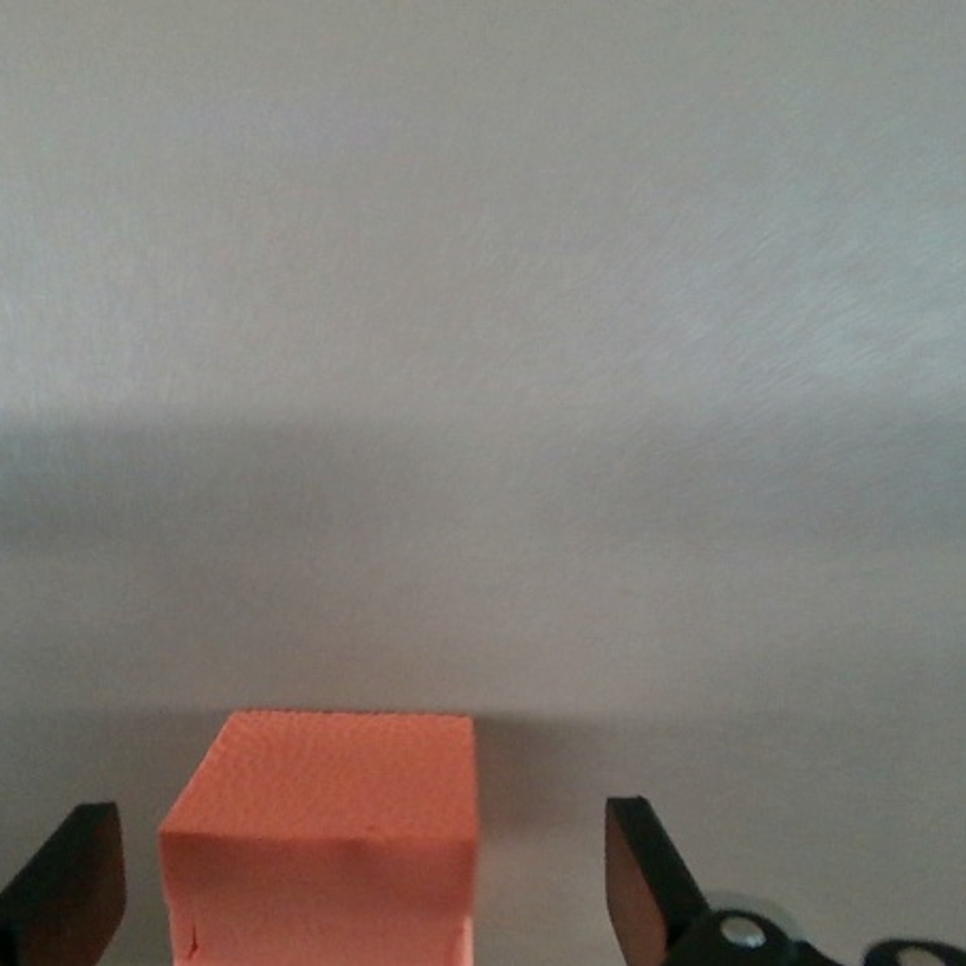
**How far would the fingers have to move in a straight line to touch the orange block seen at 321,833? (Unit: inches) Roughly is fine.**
I'd put it at 1 in.

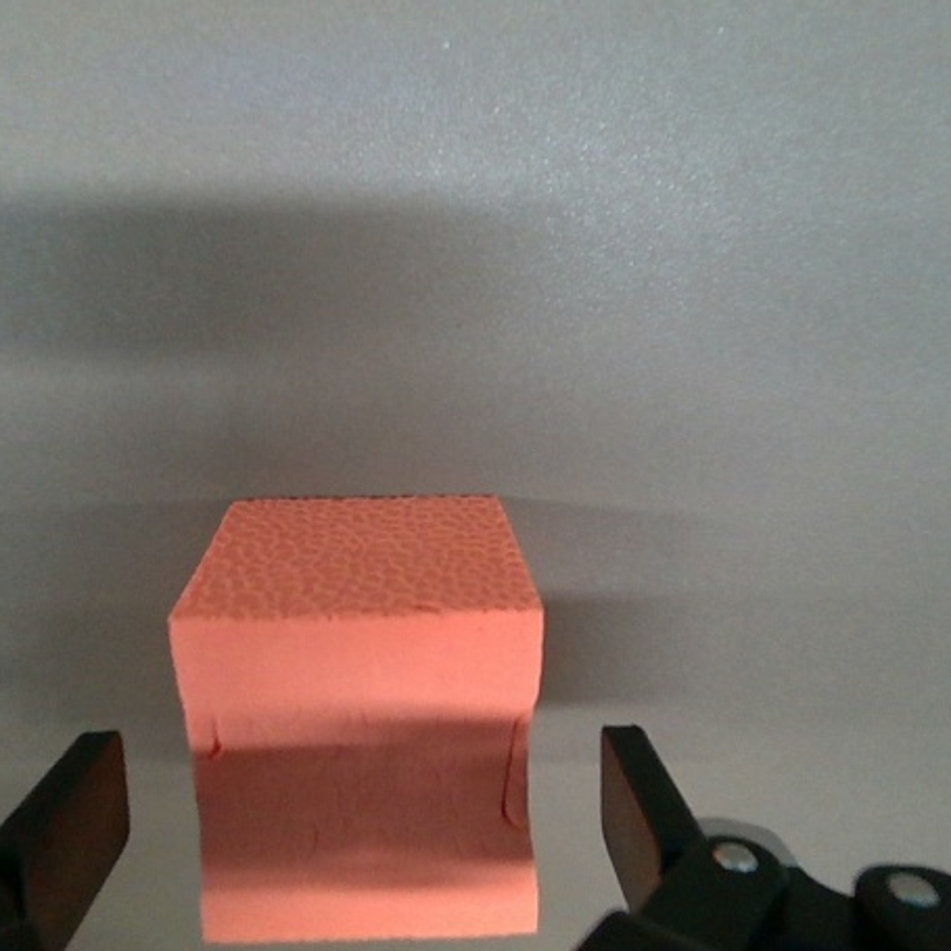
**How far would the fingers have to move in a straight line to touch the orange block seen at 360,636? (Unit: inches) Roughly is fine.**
I'd put it at 2 in.

